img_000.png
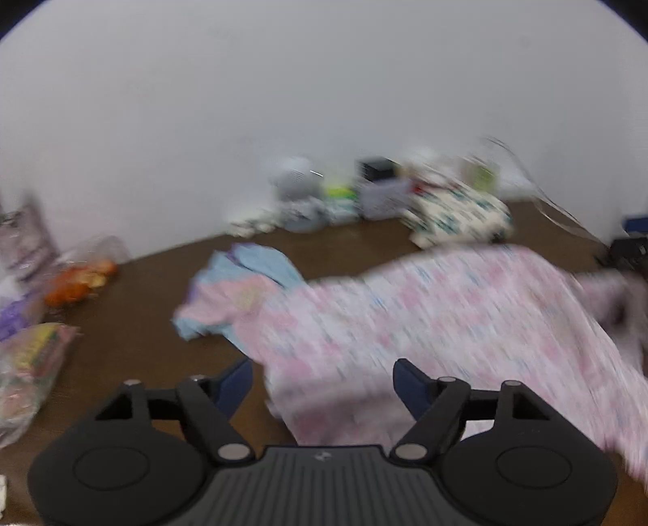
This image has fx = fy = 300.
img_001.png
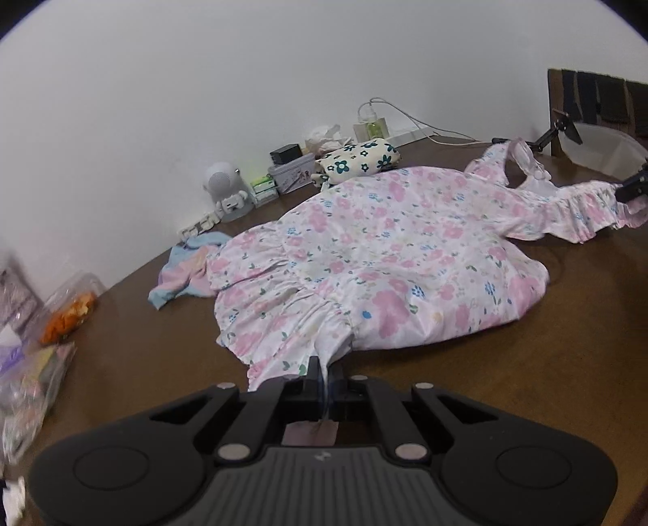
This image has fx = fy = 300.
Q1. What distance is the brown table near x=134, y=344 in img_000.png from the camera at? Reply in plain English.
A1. Its depth is about 35.1 cm.

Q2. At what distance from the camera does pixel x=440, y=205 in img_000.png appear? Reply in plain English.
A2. About 41.0 cm.

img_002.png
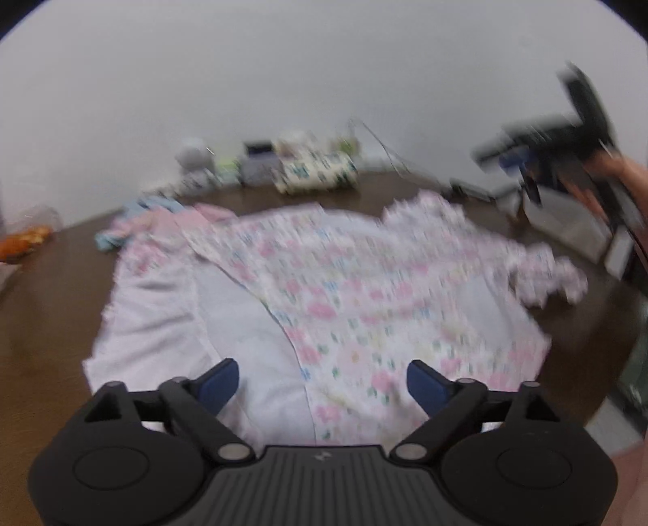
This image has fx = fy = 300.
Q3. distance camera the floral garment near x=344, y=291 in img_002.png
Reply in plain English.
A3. About 27.4 cm.

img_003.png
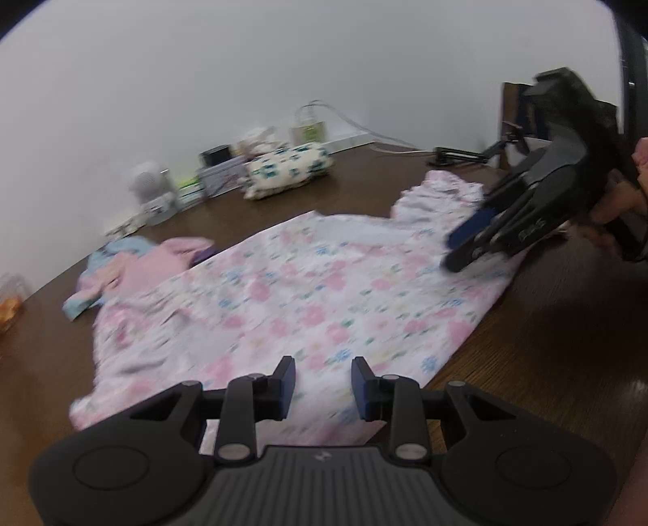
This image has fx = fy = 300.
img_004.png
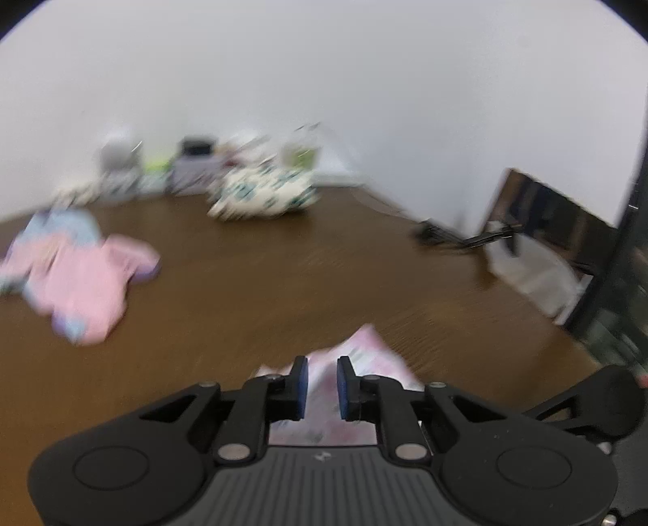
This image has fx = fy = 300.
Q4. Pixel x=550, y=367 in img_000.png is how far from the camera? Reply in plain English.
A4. About 22.7 cm.

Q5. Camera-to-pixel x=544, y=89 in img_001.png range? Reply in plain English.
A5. Pixel x=544, y=89 in img_001.png sits about 78.0 cm away.

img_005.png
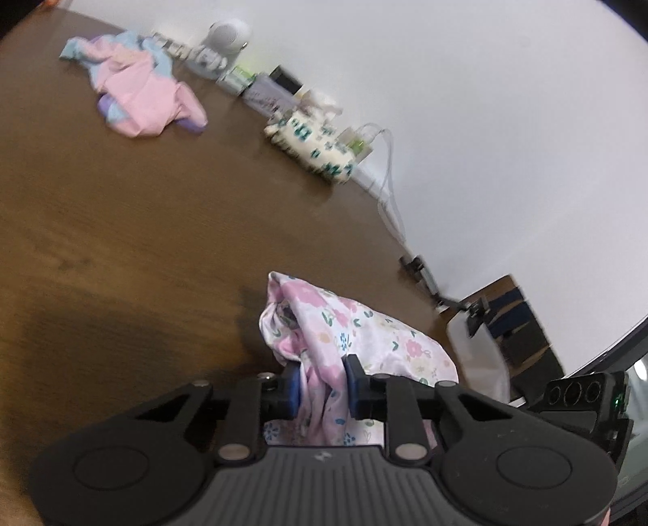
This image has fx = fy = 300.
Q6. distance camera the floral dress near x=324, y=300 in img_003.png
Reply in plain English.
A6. Estimated at 24.7 cm.

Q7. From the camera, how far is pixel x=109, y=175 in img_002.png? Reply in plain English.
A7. It's roughly 56.6 cm from the lens.

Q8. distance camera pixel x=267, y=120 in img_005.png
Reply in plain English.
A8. Approximately 49.7 cm.

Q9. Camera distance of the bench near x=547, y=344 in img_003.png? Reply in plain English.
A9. It's about 17.5 cm away.

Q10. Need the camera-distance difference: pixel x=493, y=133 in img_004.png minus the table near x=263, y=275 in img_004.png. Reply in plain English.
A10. Pixel x=493, y=133 in img_004.png is farther by 57.9 cm.

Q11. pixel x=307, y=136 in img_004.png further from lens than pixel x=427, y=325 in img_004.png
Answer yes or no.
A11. Yes

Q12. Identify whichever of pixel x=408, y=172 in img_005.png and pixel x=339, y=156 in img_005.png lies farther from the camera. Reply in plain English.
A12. Looks like pixel x=408, y=172 in img_005.png.

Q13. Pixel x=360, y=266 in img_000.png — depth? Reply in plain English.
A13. About 42.0 cm.

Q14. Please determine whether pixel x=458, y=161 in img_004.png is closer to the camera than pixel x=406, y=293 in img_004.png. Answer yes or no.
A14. No

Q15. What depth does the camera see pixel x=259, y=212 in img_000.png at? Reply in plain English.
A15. 55.7 cm, roughly.

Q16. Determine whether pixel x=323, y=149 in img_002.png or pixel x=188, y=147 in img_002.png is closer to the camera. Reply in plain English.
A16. Pixel x=188, y=147 in img_002.png is nearer.

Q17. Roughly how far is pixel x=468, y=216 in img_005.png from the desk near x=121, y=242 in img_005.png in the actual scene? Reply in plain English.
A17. That's roughly 98.9 cm.

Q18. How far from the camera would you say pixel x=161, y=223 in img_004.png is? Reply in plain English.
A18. Somewhere near 38.2 cm.

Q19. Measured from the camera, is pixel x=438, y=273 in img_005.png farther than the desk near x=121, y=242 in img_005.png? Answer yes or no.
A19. Yes

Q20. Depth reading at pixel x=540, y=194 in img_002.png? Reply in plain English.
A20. It's about 62.9 cm away.

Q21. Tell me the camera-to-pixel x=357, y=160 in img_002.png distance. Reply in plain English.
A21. I'd say 74.2 cm.

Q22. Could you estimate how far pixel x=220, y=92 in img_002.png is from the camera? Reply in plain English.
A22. That's 57.4 cm.

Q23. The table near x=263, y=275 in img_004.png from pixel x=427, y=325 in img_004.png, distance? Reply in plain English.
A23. roughly 18.8 cm

